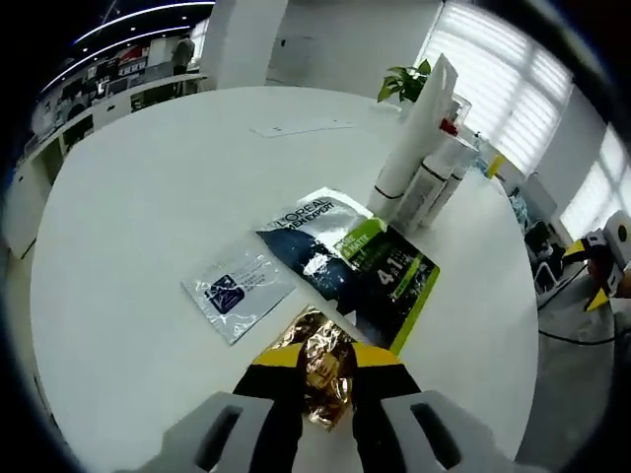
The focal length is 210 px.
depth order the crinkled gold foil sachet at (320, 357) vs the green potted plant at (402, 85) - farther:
green potted plant
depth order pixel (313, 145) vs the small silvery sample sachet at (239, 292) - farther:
pixel (313, 145)
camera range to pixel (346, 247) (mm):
180
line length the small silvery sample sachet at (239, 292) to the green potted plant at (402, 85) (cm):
109
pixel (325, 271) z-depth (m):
0.16
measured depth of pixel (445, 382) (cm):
12
